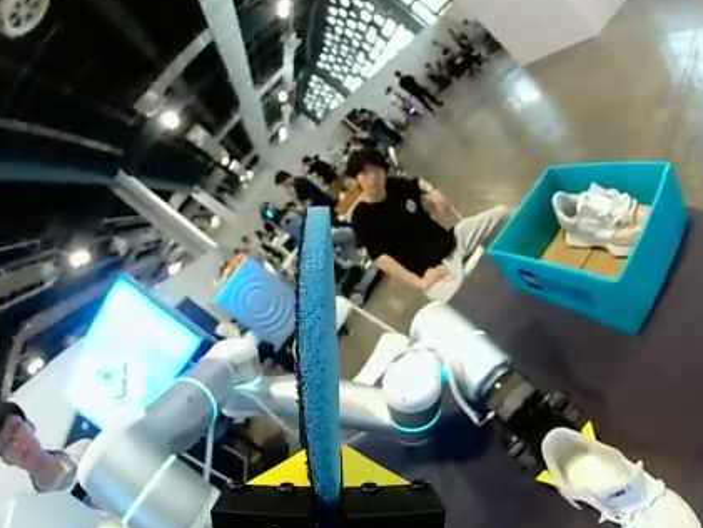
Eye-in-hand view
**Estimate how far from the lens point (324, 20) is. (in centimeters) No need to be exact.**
631

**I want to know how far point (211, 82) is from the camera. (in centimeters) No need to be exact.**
572

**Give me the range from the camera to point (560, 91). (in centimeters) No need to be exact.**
338

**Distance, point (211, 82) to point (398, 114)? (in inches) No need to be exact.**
153

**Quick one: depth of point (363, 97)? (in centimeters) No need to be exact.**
697

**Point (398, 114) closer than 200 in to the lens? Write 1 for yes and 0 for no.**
0

